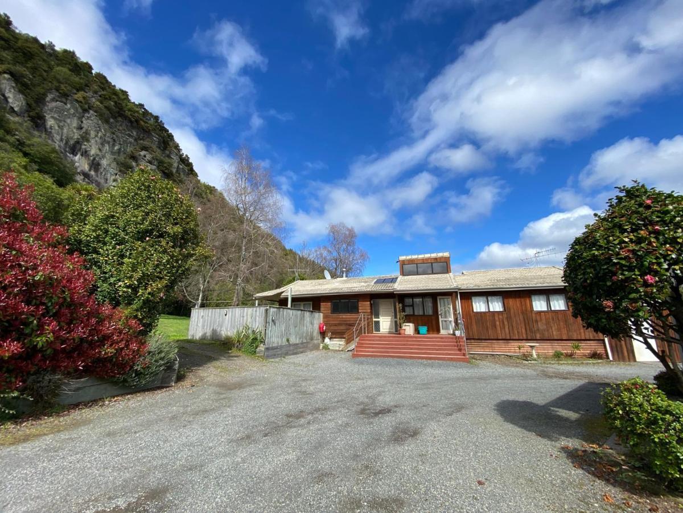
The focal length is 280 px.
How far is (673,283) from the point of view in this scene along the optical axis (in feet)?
11.4

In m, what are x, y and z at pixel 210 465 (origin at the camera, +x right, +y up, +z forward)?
(-1.53, -2.46, 3.34)

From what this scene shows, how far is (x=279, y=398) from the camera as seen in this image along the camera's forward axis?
20.8 feet

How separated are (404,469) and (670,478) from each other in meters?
2.51

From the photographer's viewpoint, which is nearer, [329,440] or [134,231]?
[329,440]

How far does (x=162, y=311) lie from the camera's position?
7238mm

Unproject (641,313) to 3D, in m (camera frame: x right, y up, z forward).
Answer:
(3.33, -0.63, 3.15)

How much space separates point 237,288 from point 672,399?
71.0 ft

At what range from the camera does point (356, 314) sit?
52.9 ft

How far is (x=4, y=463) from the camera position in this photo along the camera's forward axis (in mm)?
3340

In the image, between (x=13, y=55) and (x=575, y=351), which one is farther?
(x=13, y=55)

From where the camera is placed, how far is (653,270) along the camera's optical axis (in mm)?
3221

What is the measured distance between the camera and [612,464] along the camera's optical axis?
3.30 m

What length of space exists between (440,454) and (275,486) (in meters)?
2.08

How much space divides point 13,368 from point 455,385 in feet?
29.6

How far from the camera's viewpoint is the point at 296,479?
10.0 ft

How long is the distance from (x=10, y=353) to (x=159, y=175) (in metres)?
5.89

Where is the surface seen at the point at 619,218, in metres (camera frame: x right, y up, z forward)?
(3.64, 0.50, 3.72)

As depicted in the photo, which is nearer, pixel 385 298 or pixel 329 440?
pixel 329 440

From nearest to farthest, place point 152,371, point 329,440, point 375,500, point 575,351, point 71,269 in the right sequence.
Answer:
point 375,500
point 329,440
point 71,269
point 152,371
point 575,351

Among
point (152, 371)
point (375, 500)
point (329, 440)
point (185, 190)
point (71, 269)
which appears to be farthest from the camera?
point (185, 190)

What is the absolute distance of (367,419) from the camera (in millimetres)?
4984

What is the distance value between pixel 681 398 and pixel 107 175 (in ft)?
174
